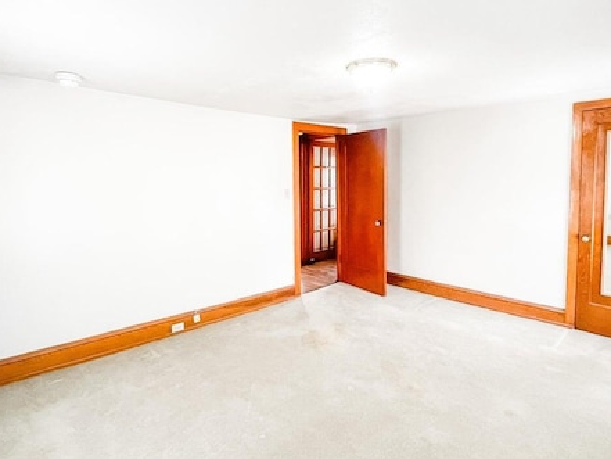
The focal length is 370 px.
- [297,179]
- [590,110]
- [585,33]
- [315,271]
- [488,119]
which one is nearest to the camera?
[585,33]

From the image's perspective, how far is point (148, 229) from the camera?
340 cm

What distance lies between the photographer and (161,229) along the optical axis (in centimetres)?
348

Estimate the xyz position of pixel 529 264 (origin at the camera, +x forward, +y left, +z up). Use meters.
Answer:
(3.72, -2.28, -0.34)

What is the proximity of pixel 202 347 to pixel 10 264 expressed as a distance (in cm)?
157

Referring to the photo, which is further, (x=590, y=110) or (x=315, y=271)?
(x=315, y=271)

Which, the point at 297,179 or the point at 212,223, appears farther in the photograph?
the point at 297,179

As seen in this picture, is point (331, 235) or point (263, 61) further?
point (331, 235)

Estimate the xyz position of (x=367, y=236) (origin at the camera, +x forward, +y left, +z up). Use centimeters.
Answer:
(470, -80, -7)

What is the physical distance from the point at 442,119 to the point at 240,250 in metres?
2.77

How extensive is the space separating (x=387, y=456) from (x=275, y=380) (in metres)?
1.00

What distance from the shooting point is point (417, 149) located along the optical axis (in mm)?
4489

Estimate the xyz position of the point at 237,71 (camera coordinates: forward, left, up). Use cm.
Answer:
(244, 46, 109)

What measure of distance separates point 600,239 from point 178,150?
396cm

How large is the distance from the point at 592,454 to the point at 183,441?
2162 millimetres

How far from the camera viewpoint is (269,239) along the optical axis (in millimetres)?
4384

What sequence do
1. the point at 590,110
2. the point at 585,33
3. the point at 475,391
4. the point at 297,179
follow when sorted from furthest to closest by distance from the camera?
the point at 297,179
the point at 590,110
the point at 475,391
the point at 585,33

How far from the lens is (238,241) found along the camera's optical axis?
409 centimetres

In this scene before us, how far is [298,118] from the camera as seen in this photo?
14.4ft

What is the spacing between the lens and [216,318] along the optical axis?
3906 millimetres

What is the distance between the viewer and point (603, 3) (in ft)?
4.88

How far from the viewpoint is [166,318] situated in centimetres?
357

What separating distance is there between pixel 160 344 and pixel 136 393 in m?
0.77
